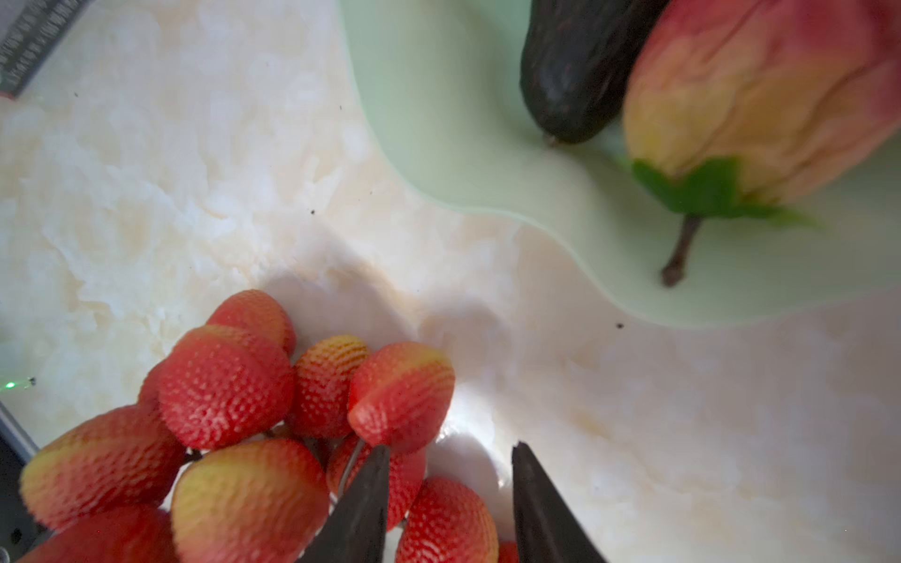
Q1. If the image were wrongly displayed as its mirror image, which way would one look from the dark avocado @ 586,38 to find the strawberry @ 401,384, left or right?
A1. right

Q2. After a horizontal flip of this frame, like a selfie preview, where would the pale green fruit bowl @ 780,266 appear: left or right?
A2. left

Q3. Reading the photo as a north-up map, which of the strawberry @ 401,384 or the dark avocado @ 586,38 would you reach first when walking in from its southern edge?
A3. the strawberry

